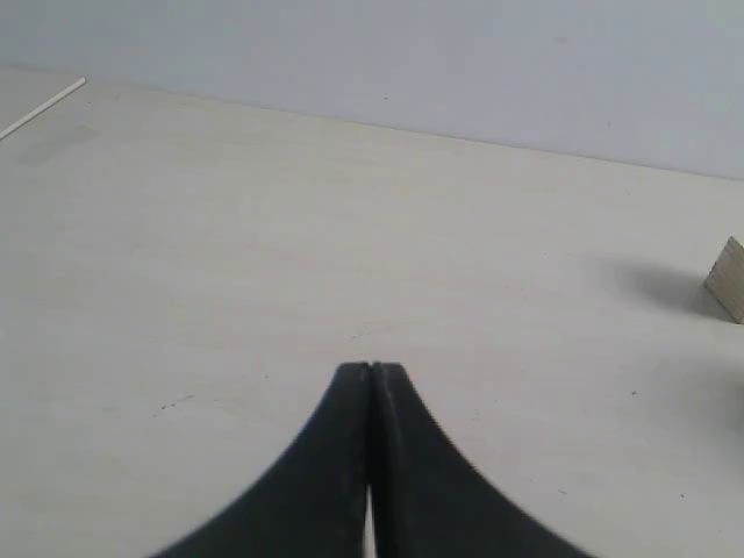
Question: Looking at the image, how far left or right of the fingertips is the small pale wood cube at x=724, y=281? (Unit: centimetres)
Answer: Right 28.3 centimetres.

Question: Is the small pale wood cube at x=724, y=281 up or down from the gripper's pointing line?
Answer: Down.

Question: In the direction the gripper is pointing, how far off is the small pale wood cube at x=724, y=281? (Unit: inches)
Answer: ~12.8 inches.

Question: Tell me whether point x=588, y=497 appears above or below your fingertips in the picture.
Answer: Below.

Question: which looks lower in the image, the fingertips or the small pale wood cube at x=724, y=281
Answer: The fingertips.

